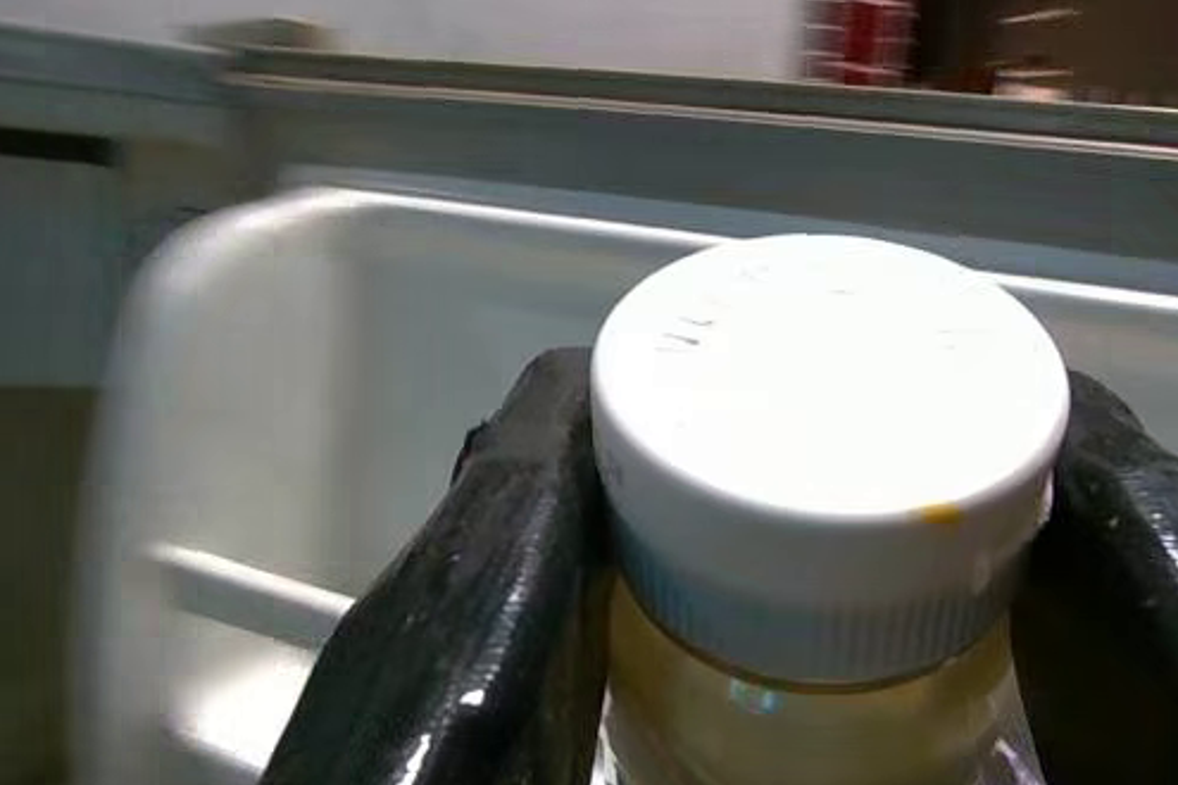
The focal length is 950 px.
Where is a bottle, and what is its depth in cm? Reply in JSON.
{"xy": [812, 583], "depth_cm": 6.3}
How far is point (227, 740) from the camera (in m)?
0.22
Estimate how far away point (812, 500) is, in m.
0.06
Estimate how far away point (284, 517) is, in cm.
25.0
